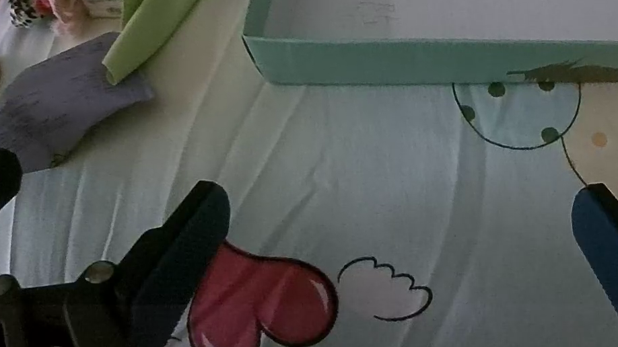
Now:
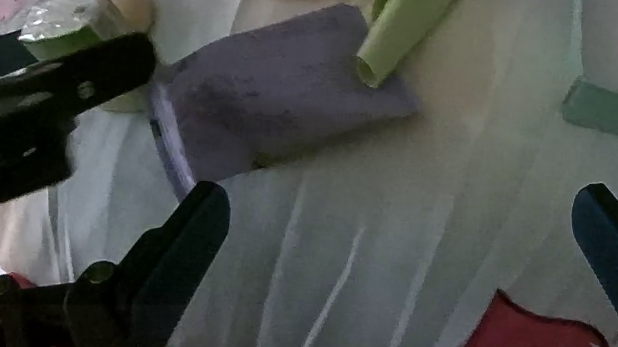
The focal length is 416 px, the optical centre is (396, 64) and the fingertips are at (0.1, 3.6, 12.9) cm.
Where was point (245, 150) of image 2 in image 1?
[44, 150]
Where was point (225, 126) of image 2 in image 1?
[28, 134]
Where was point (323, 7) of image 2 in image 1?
[95, 37]
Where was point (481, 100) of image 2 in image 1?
[203, 81]
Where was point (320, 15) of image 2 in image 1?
[91, 42]
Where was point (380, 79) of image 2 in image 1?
[120, 78]
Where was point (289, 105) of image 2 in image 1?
[63, 109]
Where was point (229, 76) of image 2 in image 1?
[24, 94]
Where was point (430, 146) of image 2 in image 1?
[164, 124]
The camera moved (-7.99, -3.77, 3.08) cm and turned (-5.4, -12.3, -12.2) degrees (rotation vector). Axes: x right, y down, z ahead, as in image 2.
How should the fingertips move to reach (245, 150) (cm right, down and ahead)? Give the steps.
Same point in image 1: (44, 150)
Lens distortion: significant, but it mostly cancels in the depth
Without the rotation = (44, 150) rotated by (5.4, 12.3, 12.2) degrees = (172, 45)
Parallax in y = 45 - 150 = -105 px
Pixels from centre = 45 - 64 = -19 px
Depth = (focal length * move down - pixels from centre * move ahead) / parallax = (416 * (-3.77) - (-19) * 3.08) / (-105) = (-1568.32 - (-58.52)) / (-105) = -1509.8 / (-105) = 14.4 cm
Right of the camera: about -5.6 cm
Down from the camera: about 3.2 cm
Offset = (right, down, depth) - fingertips = (-5.6, 3.2, 14.4) - (0.1, 3.6, 12.9) = (-5.7, -0.4, 1.5) cm
Would closing now pinch that exact spot? no
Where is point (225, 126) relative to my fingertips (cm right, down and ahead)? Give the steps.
Same point in image 1: (28, 134)
Lens distortion: too large to triangulate
Estimated depth: about 13.2 cm
Right of the camera: about -5.9 cm
Down from the camera: about 2.1 cm
Offset = (right, down, depth) - fingertips = (-5.9, 2.1, 13.2) - (0.1, 3.6, 12.9) = (-6.0, -1.5, 0.3) cm
Would closing now pinch that exact spot? no
